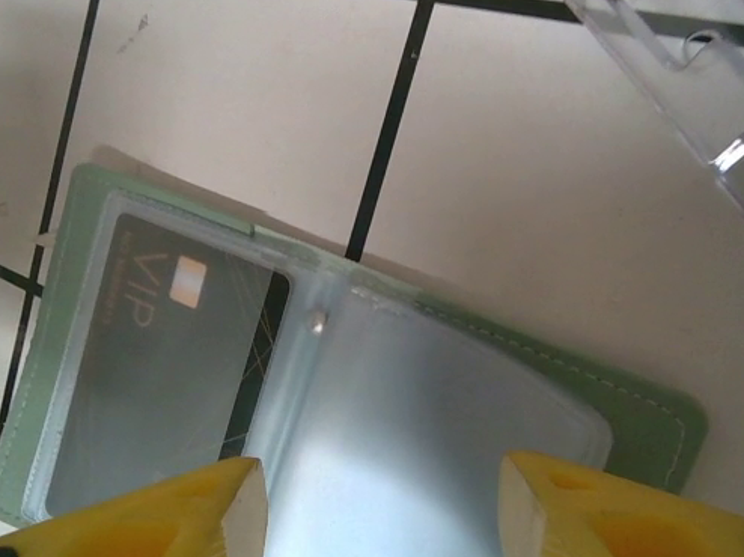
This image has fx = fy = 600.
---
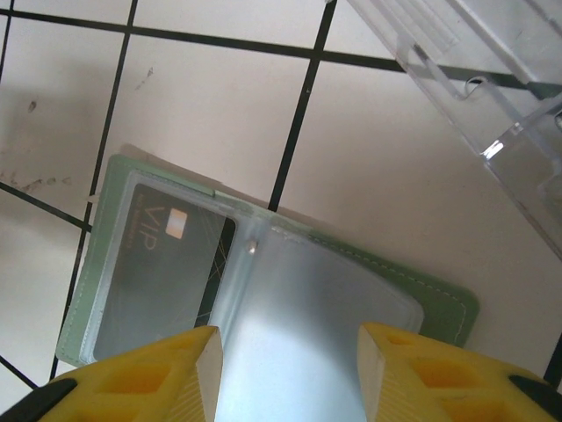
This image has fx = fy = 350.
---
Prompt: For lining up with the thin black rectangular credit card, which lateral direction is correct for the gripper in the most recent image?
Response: Left.

